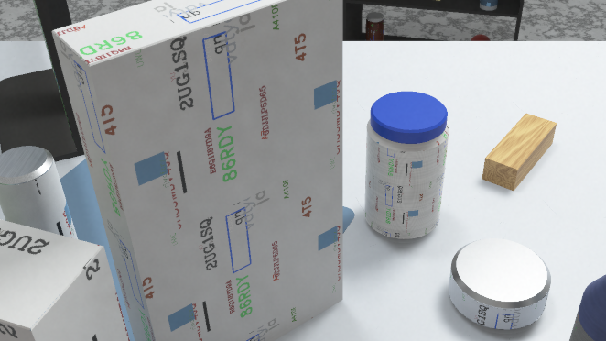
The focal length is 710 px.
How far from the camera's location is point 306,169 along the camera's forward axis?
0.53 metres

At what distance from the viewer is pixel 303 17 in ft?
1.50

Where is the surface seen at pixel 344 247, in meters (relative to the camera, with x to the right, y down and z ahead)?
(0.041, 0.075, 0.700)

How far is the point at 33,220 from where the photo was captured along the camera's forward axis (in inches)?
23.97

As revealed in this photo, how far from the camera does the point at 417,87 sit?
937 mm

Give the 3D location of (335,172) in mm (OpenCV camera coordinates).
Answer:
(25, 2, 551)

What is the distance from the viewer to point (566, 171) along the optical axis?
2.570 feet

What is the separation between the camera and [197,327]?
1.768 ft

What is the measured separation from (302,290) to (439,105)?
212 millimetres

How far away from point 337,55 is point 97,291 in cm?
22.1

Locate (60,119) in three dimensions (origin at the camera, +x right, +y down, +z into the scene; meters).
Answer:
(-0.301, -0.063, 0.885)

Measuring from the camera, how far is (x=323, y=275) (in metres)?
0.61

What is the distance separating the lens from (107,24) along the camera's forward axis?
0.42m

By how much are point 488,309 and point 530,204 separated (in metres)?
0.18

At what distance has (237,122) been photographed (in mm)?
465
